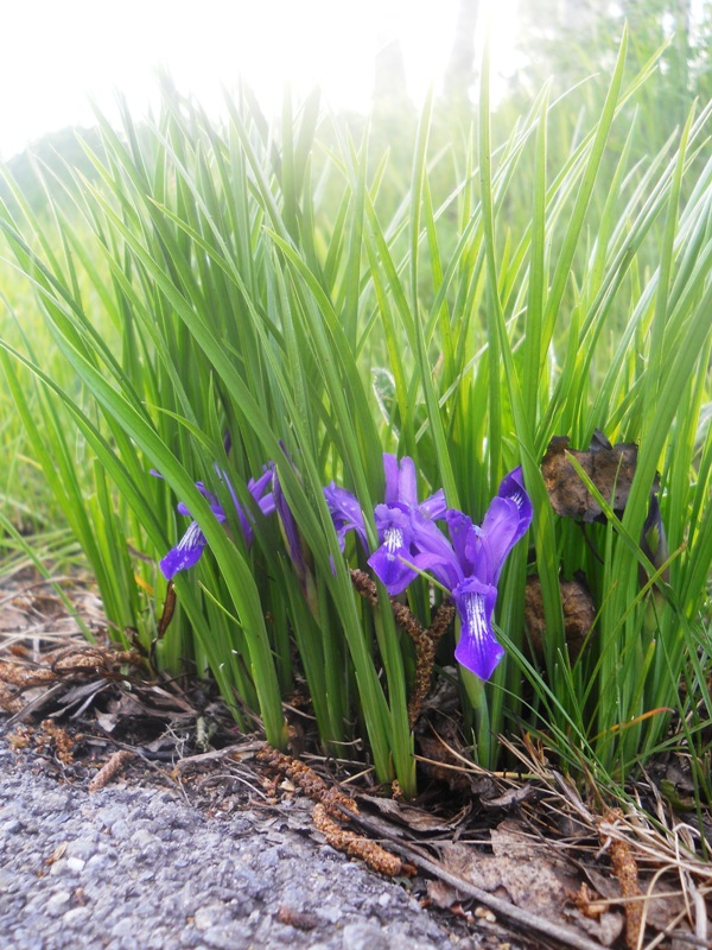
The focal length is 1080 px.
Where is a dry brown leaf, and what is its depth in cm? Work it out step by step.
Pixel: (597, 469)
Edge pixels: (546, 486), (635, 464)
Size in pixels = sqrt((635 - 546)^2 + (486 - 464)^2) = 92 px
Physical size ≈ 2.8 cm
Distance from the camera = focal length * physical size / size in pixels = 1080 * 2.8 / 92 = 32.9 cm
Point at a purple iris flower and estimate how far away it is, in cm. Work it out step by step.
Pixel: (477, 568)
Edge pixels: (463, 665), (510, 473)
Size in pixels = sqrt((510 - 463)^2 + (665 - 473)^2) = 198 px
Physical size ≈ 5.7 cm
Distance from the camera = focal length * physical size / size in pixels = 1080 * 5.7 / 198 = 31.1 cm
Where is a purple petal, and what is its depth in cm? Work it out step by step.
Pixel: (477, 628)
Edge pixels: (472, 578), (482, 678)
Size in pixels = sqrt((482 - 472)^2 + (678 - 578)^2) = 100 px
Physical size ≈ 2.8 cm
Distance from the camera = focal length * physical size / size in pixels = 1080 * 2.8 / 100 = 30.2 cm
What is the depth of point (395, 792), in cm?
33.6
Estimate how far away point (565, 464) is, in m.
0.327
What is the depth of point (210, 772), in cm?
35.6
